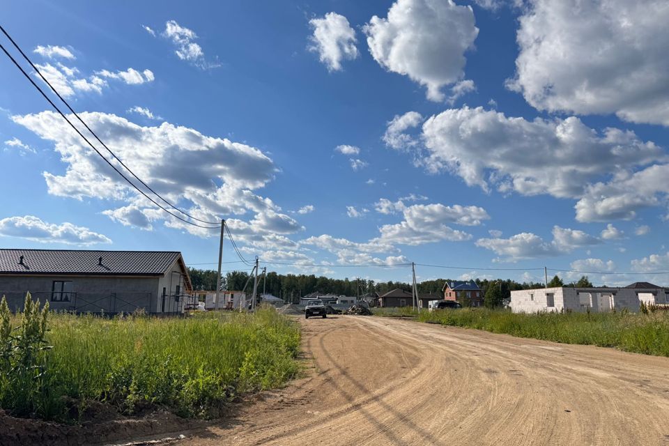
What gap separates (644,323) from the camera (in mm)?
15648

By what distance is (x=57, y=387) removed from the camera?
5363mm

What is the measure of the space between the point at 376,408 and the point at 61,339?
5.37 meters

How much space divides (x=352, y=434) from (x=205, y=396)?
247 centimetres

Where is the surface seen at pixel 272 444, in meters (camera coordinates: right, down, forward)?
(-0.74, 2.63, 5.09)

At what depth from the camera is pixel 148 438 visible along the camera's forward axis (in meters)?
5.28

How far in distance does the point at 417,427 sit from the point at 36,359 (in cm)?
508

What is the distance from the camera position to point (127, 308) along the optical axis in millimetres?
30422

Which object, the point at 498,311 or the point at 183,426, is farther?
the point at 498,311

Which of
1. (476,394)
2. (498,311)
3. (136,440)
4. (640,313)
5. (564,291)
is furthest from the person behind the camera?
(564,291)

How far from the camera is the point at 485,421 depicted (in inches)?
233

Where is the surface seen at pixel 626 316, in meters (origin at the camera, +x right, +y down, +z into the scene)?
(11.95, 3.84, 17.50)

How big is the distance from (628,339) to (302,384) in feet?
41.0

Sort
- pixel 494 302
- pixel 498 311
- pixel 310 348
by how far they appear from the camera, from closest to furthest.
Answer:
1. pixel 310 348
2. pixel 498 311
3. pixel 494 302

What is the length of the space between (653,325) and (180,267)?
33576 mm

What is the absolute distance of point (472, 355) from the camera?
12.6 m

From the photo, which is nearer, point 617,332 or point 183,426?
point 183,426

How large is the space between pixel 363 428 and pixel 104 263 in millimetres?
32506

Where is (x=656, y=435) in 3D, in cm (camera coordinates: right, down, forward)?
(395, 261, 525)

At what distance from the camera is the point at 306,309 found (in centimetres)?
4225

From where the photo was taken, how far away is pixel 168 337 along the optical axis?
9039 mm

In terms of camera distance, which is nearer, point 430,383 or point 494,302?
point 430,383

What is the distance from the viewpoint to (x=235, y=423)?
6.00m
